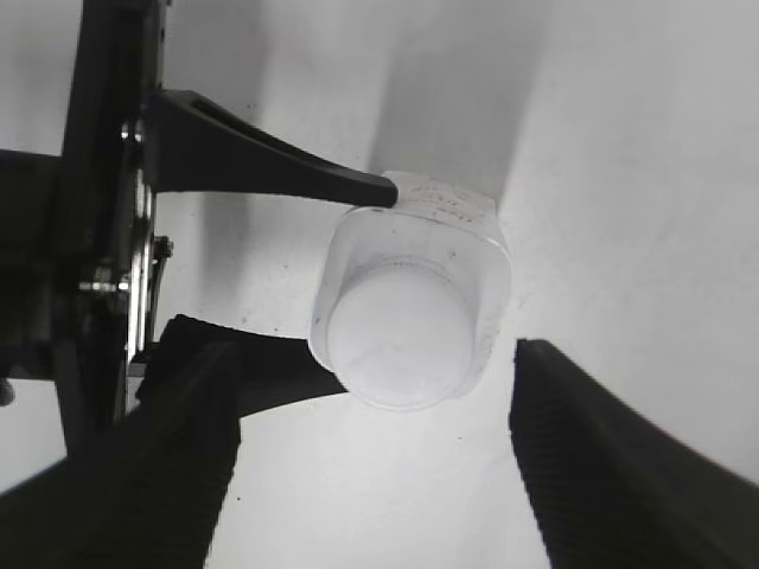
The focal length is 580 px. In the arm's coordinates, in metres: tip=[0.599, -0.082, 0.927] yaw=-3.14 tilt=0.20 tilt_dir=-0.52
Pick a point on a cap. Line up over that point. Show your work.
Cap: at (396, 336)
Spot straight below the gripper: (390, 339)
Error right in the picture: about 0.002 m
Error up in the picture: about 0.001 m
Picture right, in the arm's axes = (cos(yaw), sin(yaw)) = (cos(-3.14), sin(-3.14)) = (-1.000, -0.002)
Picture up, in the arm's axes = (-sin(yaw), cos(yaw)) = (0.002, -1.000)
Move = error right * picture right + error up * picture up = 0.002 * (-1.000, -0.002) + 0.001 * (0.002, -1.000) = (-0.002, -0.001) m
New position = tip + move = (0.599, -0.082) + (-0.002, -0.001) = (0.597, -0.083) m
Distance to move = sqrt((-0.002)^2 + (-0.001)^2) = 0.002 m
Lined up to begin with (within 0.02 m)? 0.002 < 0.02, so yes
